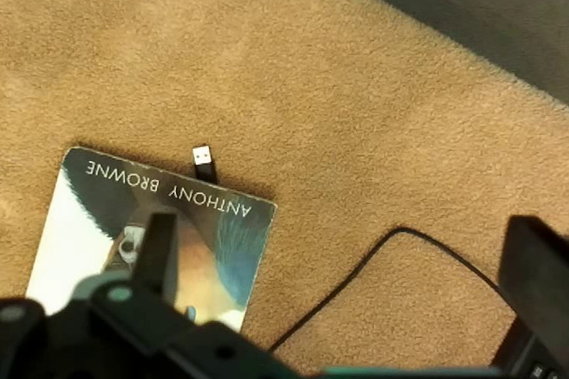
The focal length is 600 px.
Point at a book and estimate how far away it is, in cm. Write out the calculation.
Location: (110, 190)
Edge pixels: (45, 224), (253, 284)
Span in pixels = √((253 - 45)² + (284 - 224)²) = 216 px
Physical span ≈ 16.0 cm
Depth = focal length × physical span / span in pixels = 600 × 16.0 / 216 = 44.4 cm
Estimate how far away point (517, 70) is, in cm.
124.5
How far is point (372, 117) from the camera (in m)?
0.467
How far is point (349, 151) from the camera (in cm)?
46.8
